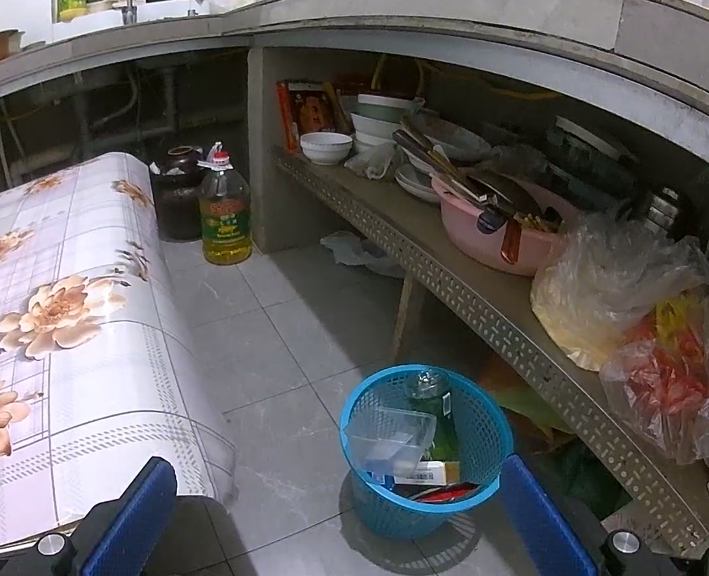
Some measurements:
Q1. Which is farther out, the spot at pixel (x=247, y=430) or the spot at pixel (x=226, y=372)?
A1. The spot at pixel (x=226, y=372).

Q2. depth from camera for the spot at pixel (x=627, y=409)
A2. 13.2 inches.

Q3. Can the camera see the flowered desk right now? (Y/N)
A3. Y.

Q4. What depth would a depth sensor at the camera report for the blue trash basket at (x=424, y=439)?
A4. 19.7 inches.

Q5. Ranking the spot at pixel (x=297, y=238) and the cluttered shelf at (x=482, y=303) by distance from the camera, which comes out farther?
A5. The spot at pixel (x=297, y=238).

